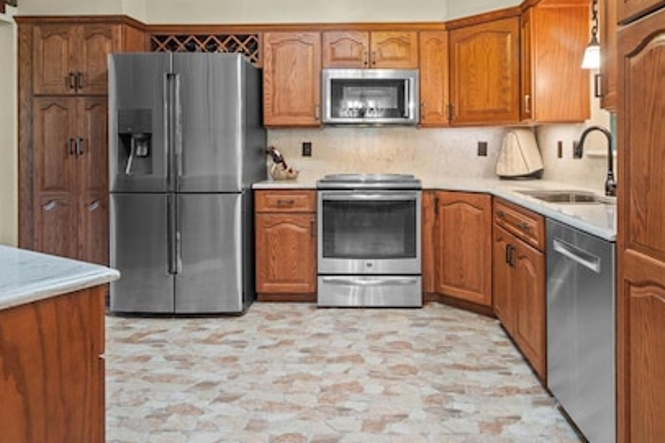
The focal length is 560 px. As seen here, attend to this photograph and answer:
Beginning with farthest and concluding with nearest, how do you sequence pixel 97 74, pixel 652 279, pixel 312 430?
pixel 97 74 > pixel 312 430 > pixel 652 279

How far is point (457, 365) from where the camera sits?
9.58 feet

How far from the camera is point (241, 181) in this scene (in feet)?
12.6

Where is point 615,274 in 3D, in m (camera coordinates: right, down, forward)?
(0.89, 0.17, 1.74)

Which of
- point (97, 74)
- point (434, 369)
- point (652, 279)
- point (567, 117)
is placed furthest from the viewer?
point (97, 74)

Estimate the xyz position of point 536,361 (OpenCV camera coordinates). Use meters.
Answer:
(0.97, 0.66, 2.67)

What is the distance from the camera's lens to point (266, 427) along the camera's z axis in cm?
232

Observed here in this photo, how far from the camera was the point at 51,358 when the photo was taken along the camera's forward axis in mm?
1139

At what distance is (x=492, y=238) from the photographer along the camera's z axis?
358 centimetres

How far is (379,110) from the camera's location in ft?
13.9

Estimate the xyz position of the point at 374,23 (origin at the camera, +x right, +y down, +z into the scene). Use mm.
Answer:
(322, -1508, 4193)

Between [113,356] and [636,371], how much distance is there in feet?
8.51

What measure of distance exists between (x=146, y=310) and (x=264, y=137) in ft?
5.17

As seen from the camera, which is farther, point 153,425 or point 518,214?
point 518,214

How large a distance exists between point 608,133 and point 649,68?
1.37m

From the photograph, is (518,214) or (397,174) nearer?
(518,214)

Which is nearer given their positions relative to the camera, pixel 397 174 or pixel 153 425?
pixel 153 425

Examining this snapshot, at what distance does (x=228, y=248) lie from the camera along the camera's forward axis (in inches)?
152

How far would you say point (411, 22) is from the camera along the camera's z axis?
4158 millimetres

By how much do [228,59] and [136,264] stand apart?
1.50 meters

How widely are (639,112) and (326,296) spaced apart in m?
2.77

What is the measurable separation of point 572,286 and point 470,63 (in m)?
2.34

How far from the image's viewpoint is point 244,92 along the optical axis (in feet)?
12.7
